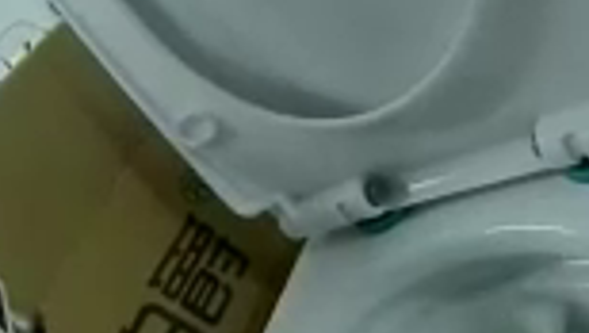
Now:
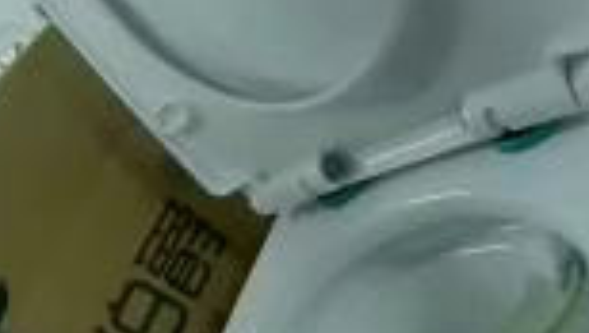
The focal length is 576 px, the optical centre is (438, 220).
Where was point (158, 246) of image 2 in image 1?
[175, 267]
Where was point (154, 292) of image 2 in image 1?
[170, 318]
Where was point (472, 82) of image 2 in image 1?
[550, 103]
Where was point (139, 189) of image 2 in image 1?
[155, 204]
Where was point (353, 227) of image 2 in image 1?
[397, 256]
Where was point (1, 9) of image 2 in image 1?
[11, 4]
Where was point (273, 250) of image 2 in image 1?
[303, 277]
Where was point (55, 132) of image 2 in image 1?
[65, 139]
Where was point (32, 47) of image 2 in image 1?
[42, 47]
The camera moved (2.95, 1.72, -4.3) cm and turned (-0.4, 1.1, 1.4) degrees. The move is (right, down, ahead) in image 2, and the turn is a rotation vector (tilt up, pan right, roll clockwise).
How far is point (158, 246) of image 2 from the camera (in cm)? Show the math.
In image 1: (175, 267)
Lens distortion: too large to triangulate
Estimated depth ≈ 51.2 cm
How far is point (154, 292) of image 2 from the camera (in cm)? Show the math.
In image 1: (170, 318)
Lens distortion: too large to triangulate
Estimated depth ≈ 50.1 cm
